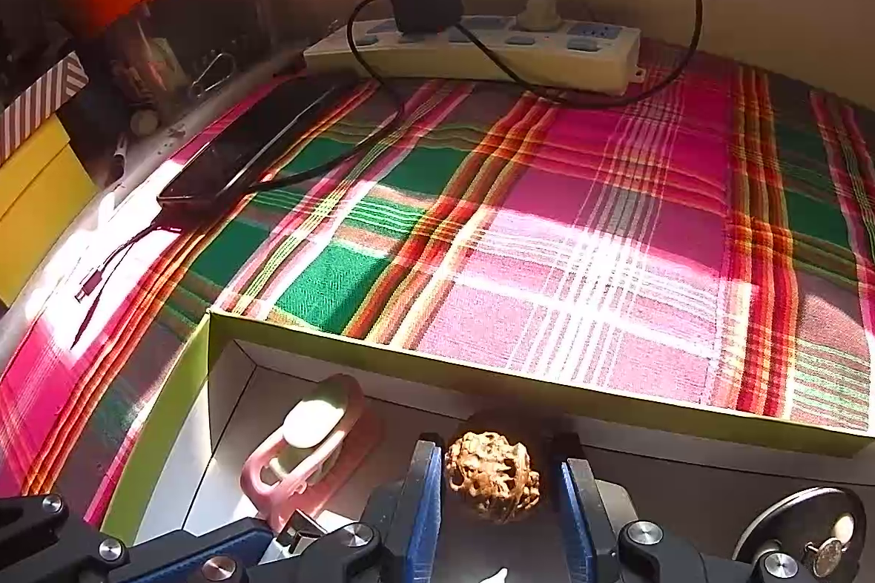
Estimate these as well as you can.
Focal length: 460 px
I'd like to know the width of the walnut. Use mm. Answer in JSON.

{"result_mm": 26}

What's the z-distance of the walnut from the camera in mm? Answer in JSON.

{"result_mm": 106}

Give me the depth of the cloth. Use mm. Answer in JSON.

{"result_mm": 175}

